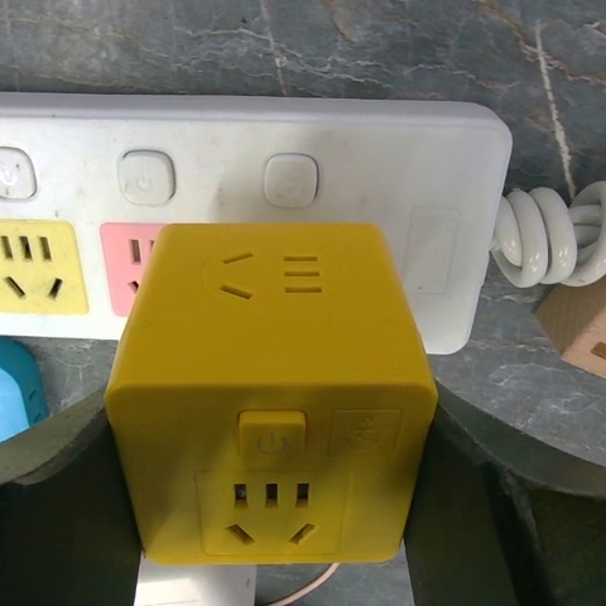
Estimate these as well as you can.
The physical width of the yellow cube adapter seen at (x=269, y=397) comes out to 5.8 cm.
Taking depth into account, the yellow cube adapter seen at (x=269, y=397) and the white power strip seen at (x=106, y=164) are 9.6 cm apart.
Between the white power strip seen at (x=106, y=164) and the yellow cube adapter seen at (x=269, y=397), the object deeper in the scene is the white power strip.
